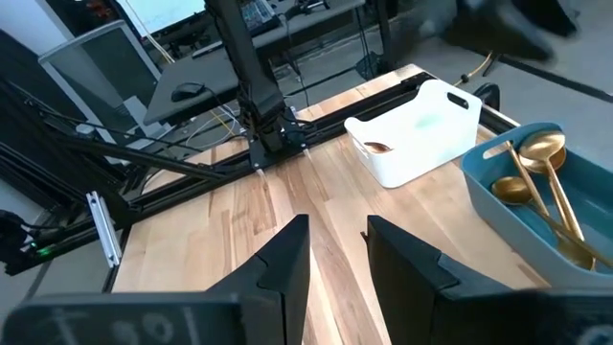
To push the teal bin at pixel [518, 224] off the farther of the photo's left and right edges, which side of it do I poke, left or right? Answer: right
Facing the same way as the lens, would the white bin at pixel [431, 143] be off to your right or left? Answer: right
